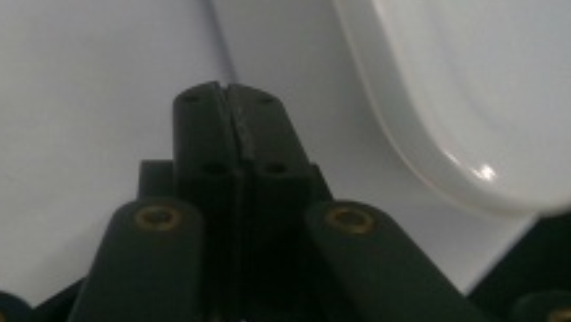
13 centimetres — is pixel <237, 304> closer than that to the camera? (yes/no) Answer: Yes
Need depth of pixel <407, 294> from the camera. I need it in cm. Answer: That's 6.6 centimetres.
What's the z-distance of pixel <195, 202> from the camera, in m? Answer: Depth: 0.083 metres.
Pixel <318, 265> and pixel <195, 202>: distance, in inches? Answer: My estimate is 0.8 inches.
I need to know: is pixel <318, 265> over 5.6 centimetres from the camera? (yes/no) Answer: Yes
